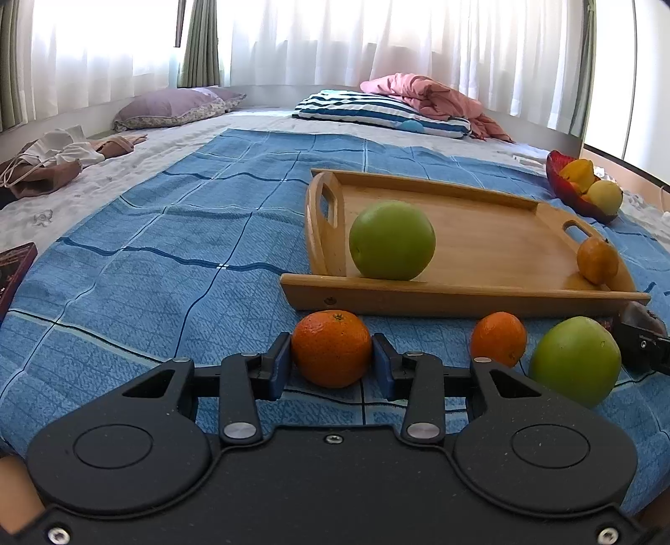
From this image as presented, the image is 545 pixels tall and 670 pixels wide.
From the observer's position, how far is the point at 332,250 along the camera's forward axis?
0.768ft

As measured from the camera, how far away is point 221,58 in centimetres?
138.7

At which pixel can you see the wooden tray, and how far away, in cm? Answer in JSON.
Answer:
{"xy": [461, 294], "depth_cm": 19.3}

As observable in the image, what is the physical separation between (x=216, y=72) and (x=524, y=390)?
71.99 inches

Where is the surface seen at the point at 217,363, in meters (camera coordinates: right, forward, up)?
(-0.062, 0.153, -0.053)

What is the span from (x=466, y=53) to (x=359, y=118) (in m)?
0.904

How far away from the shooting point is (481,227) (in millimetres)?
332

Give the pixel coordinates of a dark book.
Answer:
(15, 268)

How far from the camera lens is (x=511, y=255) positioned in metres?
0.282

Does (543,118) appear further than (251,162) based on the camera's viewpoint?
Yes

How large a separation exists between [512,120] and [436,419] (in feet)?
6.424

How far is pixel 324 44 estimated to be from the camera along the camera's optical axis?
1374 mm

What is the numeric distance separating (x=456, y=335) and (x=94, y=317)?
24.3 centimetres

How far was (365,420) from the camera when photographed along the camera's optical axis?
0.445ft

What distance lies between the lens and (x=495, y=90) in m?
1.402

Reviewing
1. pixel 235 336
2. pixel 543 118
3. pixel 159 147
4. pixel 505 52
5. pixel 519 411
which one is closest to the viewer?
pixel 519 411

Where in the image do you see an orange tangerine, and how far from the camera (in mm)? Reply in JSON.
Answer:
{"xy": [332, 348], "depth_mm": 130}

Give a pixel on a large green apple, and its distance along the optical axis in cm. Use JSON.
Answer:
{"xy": [576, 361], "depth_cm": 12.2}

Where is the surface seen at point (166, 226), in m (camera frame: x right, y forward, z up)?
(-0.172, 0.286, 0.039)

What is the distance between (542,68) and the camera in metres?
1.267

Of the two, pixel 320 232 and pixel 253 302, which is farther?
pixel 320 232
